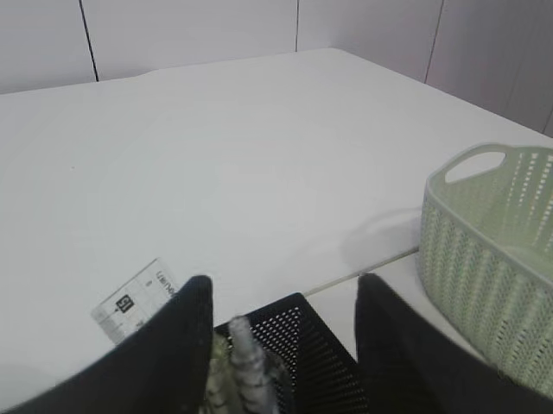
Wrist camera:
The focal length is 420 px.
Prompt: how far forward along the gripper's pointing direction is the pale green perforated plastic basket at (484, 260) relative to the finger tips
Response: 4.6 in

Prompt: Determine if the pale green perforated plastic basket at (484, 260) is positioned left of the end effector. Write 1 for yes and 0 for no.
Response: 0

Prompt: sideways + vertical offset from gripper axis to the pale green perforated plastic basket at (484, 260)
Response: 4.6 in right / 2.0 in down

